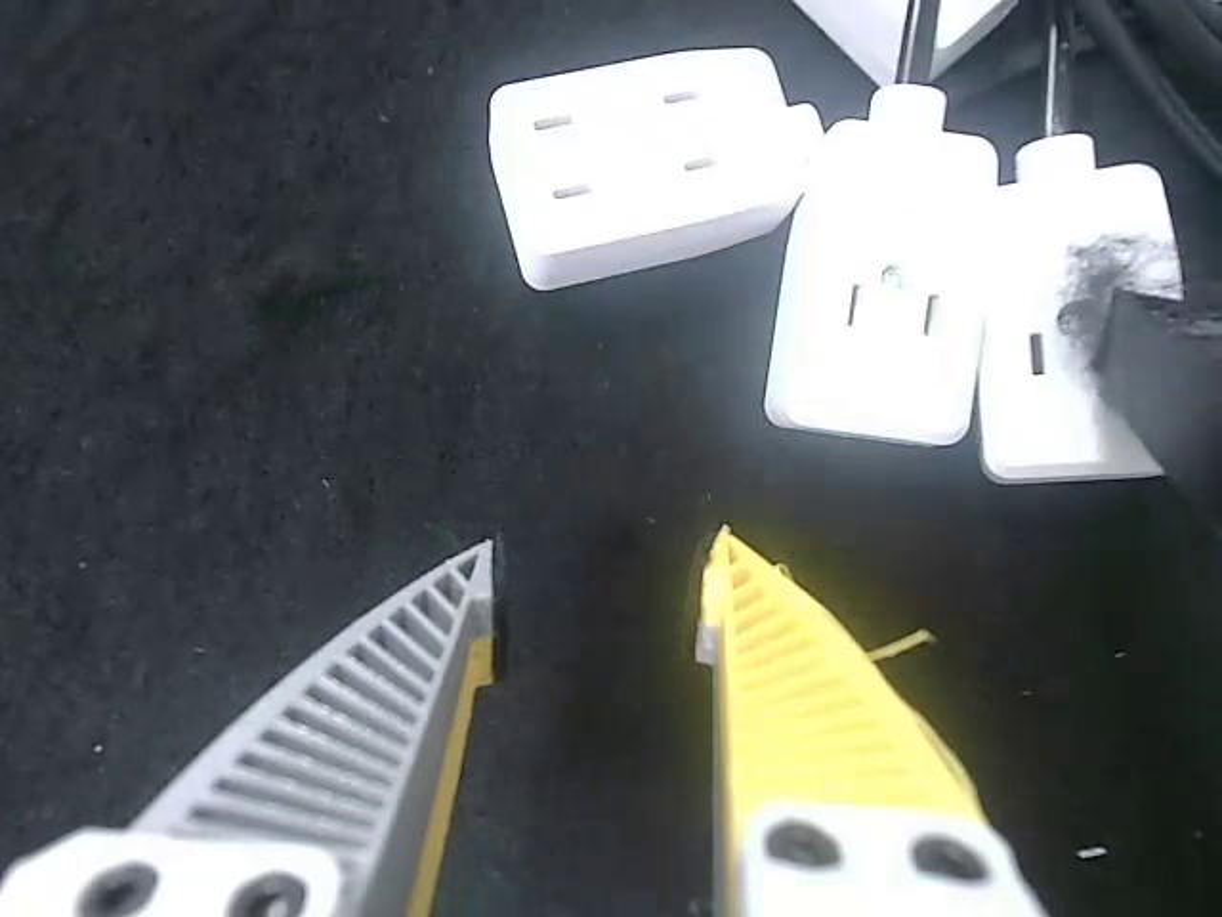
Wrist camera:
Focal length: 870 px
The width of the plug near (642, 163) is 32 mm.
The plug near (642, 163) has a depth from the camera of 136 mm.
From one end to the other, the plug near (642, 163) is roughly 52 mm.
